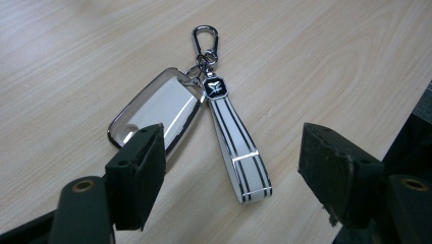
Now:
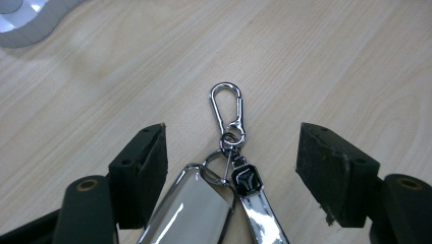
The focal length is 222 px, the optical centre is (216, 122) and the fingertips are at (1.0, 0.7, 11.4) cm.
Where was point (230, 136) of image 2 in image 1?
[205, 59]
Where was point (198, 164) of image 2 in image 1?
[176, 68]
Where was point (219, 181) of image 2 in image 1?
[192, 82]
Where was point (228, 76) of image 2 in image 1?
[209, 24]
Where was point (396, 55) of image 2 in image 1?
[343, 24]
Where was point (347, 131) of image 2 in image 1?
[301, 68]
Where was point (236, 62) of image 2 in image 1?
[217, 15]
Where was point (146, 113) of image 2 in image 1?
[139, 40]
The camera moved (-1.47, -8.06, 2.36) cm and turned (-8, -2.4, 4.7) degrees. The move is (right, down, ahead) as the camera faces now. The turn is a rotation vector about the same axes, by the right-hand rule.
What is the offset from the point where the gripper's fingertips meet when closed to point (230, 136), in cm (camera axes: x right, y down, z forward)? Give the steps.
Same point in image 1: (205, 59)
Lens distortion: small
Corrected for the turn = (205, 59) rotated by (8, 2.4, -4.7) degrees = (207, 25)
Parallax in y = 25 - 136 = -111 px
Pixels from centre = 25 - 122 = -97 px
Depth = (focal length * move down - pixels from centre * move ahead) / parallax = (222 * (-8.06) - (-97) * 2.36) / (-111) = (-1789.32 - (-228.92)) / (-111) = -1560.4 / (-111) = 14.1 cm
Right of the camera = (x - centre x) * depth / focal length = (230 - 216) * 14.1 / 222 = 0.9 cm
Down from the camera = (y - centre y) * depth / focal length = (136 - 122) * 14.1 / 222 = 0.9 cm
Offset = (right, down, depth) - fingertips = (0.9, 0.9, 14.1) - (1.0, 0.7, 11.4) = (-0.1, 0.2, 2.7) cm
Between the fingers? no
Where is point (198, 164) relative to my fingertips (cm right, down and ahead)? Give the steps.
Same point in image 1: (176, 68)
Lens distortion: small
Corrected for the turn = (176, 68) rotated by (8, 2.4, -4.7) degrees = (178, 38)
Parallax in y = 38 - 164 = -126 px
Pixels from centre = 38 - 122 = -84 px
Depth = (focal length * move down - pixels from centre * move ahead) / parallax = (222 * (-8.06) - (-84) * 2.36) / (-126) = (-1789.32 - (-198.24)) / (-126) = -1591.08 / (-126) = 12.6 cm
Right of the camera = (x - centre x) * depth / focal length = (198 - 216) * 12.6 / 222 = -1.0 cm
Down from the camera = (y - centre y) * depth / focal length = (164 - 122) * 12.6 / 222 = 2.4 cm
Offset = (right, down, depth) - fingertips = (-1.0, 2.4, 12.6) - (1.0, 0.7, 11.4) = (-2.0, 1.7, 1.2) cm
Between the fingers? no
